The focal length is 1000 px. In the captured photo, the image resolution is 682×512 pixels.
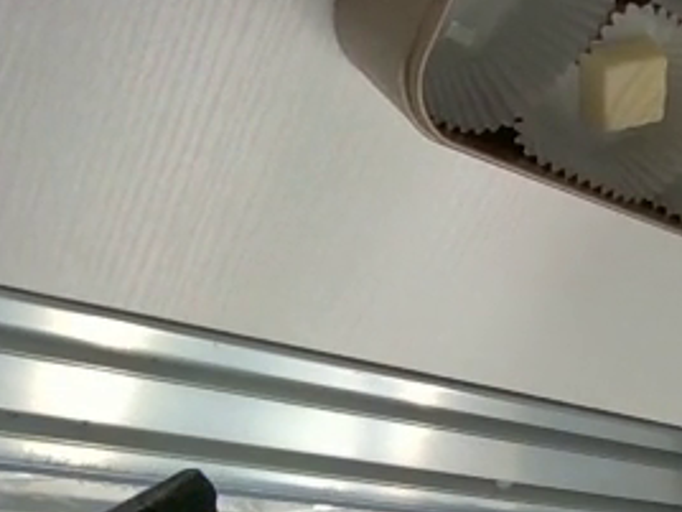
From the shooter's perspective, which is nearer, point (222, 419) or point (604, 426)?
point (222, 419)

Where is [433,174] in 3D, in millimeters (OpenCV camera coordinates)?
(32, -27, 336)

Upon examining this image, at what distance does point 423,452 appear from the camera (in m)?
0.39

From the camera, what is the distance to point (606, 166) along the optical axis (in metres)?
0.33

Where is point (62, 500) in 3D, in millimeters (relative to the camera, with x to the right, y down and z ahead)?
(-93, 83, 347)

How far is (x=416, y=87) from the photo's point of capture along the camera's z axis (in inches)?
10.01

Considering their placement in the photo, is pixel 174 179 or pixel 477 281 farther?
pixel 477 281

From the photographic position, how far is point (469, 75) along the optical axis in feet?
1.00

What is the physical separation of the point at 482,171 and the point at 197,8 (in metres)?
0.11

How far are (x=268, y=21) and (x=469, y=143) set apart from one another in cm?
6.8

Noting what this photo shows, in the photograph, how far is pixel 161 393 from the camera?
34.3 cm

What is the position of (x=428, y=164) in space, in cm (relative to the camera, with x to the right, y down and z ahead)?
(3.0, -3.0, 33.4)

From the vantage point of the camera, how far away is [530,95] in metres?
0.30

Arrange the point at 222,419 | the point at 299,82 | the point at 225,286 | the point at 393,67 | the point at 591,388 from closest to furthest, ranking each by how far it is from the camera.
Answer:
1. the point at 393,67
2. the point at 299,82
3. the point at 225,286
4. the point at 222,419
5. the point at 591,388

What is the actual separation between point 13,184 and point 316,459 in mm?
150

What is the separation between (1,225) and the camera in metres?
0.30

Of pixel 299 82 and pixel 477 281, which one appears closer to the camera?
pixel 299 82

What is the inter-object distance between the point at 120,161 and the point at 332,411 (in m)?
0.12

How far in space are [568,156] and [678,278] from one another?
10.9cm

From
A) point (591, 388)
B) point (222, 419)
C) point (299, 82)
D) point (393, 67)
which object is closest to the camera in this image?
point (393, 67)

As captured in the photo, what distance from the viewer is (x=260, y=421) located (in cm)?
36.1

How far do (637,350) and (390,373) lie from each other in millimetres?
112

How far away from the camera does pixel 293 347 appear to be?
0.35 m
